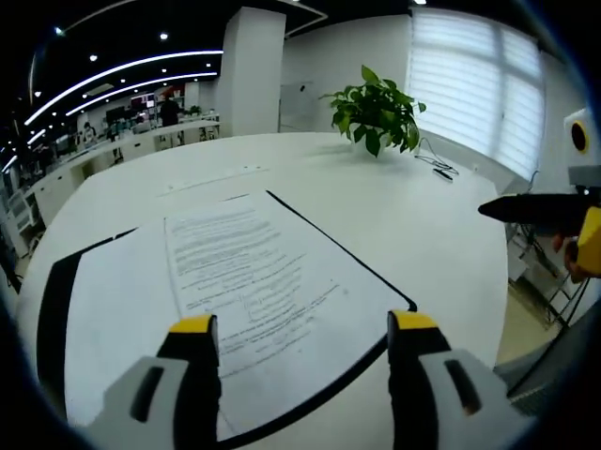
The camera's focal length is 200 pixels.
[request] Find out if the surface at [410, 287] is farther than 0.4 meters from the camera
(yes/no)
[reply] no
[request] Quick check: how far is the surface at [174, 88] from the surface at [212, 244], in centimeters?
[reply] 732.8 centimeters
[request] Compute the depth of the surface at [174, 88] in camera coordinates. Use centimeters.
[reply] 427.8 centimeters
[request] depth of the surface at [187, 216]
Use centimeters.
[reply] 26.4 centimeters
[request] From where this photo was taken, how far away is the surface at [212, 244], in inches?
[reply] 8.6 inches
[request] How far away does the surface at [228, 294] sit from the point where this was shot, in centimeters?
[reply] 16.3 centimeters
